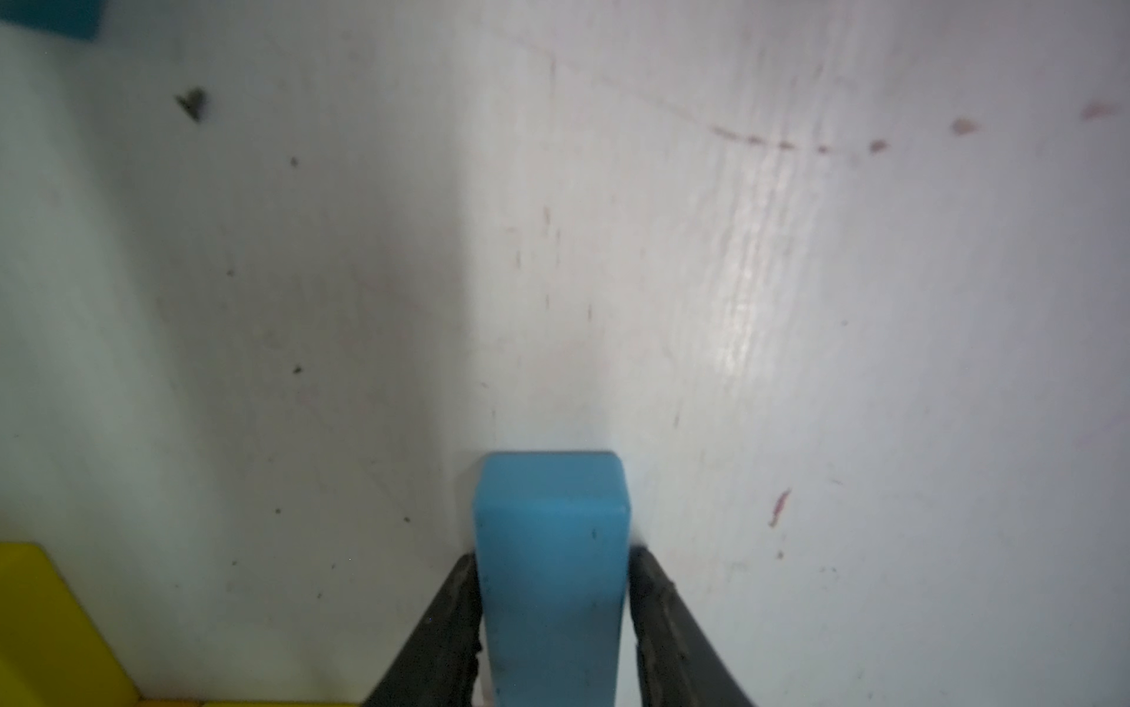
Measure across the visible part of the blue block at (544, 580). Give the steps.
True size: about 2.9 cm
Endpoints: (479, 580), (626, 580)
Size in the image = 626 - 479 = 147 px
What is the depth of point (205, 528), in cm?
9.2
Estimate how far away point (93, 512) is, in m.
0.09
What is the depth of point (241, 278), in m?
0.07
